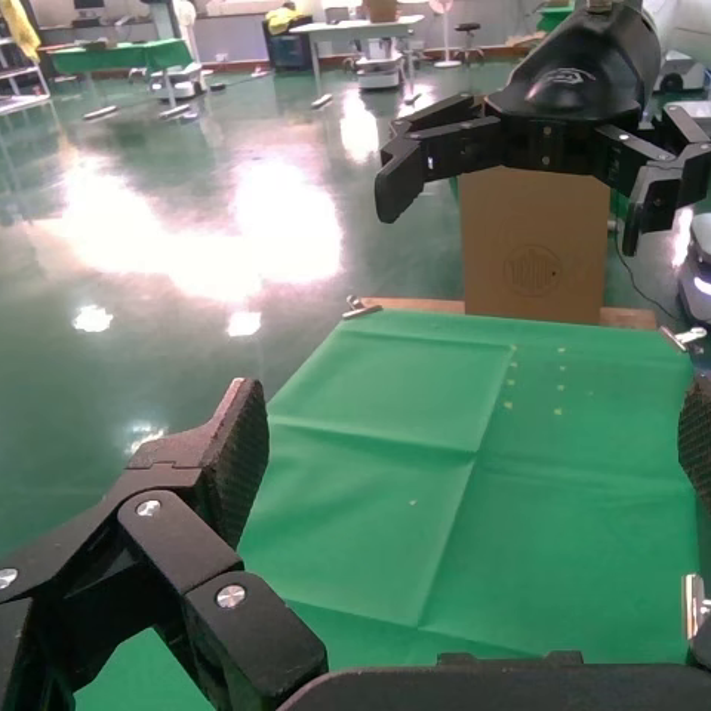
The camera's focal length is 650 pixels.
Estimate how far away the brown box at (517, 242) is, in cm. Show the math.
Physical size ≈ 43.7 cm
Edges: (462, 238), (606, 251)
Size in the image = √((606 − 462)² + (251 − 238)²) = 145 px
Depth = focal length × physical size ÷ size in the image = 650 × 43.7 ÷ 145 = 195.9 cm
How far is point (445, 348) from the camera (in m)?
1.084
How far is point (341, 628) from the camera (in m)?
0.645
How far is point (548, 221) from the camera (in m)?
1.909
